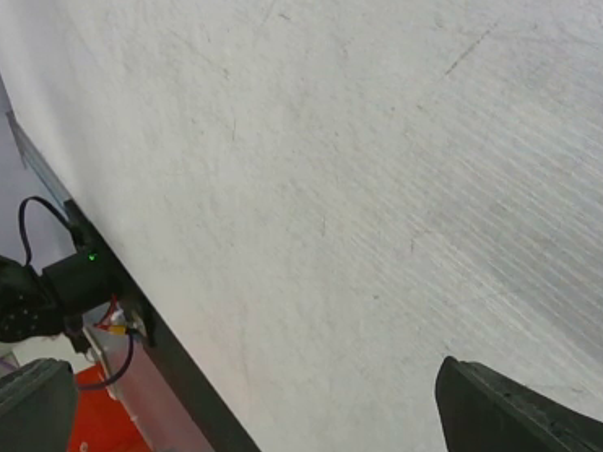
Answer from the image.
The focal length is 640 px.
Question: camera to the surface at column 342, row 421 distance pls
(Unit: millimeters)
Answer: 326

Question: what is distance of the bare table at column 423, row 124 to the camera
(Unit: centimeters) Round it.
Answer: 19

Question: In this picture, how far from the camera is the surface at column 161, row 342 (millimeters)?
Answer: 628

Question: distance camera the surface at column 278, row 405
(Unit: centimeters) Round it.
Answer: 40

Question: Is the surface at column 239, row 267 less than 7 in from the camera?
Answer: No

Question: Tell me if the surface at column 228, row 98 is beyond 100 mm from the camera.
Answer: Yes

